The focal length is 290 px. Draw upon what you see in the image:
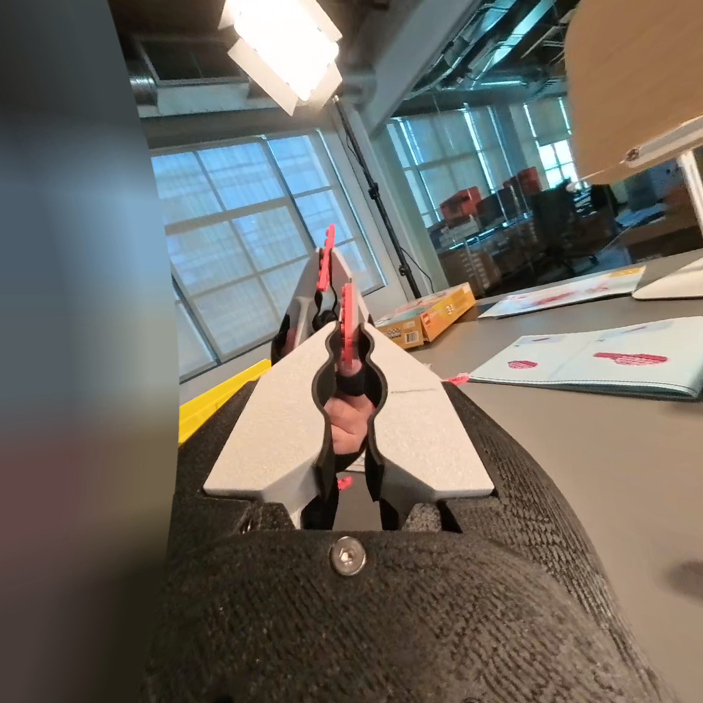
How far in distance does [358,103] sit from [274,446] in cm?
431.8

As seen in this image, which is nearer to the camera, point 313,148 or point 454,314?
point 454,314

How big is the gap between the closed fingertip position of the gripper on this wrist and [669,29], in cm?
48.3

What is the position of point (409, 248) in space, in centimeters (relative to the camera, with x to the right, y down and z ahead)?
(70.4, -126.2, 359.9)

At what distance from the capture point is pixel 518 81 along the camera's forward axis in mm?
4458

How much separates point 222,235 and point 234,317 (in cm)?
84.4

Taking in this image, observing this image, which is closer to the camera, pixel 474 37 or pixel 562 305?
pixel 562 305

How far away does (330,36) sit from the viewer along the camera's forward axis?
0.861 metres

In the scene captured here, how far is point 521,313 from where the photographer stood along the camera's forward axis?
520 mm

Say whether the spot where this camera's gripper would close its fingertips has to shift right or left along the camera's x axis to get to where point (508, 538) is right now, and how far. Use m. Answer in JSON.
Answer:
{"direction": "right", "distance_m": 0.030}

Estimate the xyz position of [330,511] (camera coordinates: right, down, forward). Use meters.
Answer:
(-0.018, 0.133, 0.246)

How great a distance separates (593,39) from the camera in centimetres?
36.4

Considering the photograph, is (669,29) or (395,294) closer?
(669,29)

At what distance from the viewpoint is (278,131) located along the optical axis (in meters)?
3.320

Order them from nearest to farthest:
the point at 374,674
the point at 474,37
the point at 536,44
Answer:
the point at 374,674
the point at 474,37
the point at 536,44

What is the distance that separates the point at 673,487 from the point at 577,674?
0.181m

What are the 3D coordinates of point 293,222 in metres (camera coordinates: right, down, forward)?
(-0.670, -1.486, 3.386)

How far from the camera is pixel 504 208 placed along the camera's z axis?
4.200 m

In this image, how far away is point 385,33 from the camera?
2785 millimetres

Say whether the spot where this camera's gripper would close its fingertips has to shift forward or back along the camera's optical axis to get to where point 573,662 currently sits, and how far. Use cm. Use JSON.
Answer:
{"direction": "back", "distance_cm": 11.4}

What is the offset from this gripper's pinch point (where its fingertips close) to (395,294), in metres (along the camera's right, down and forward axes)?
(0.594, -0.746, 3.782)

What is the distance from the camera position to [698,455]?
162 millimetres

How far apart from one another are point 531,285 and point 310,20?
366.7 cm

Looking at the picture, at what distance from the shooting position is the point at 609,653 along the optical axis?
0.041m

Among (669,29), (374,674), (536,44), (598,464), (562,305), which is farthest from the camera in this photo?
(536,44)

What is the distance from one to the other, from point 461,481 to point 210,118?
3880 millimetres

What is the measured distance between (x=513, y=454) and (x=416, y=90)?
14.823 feet
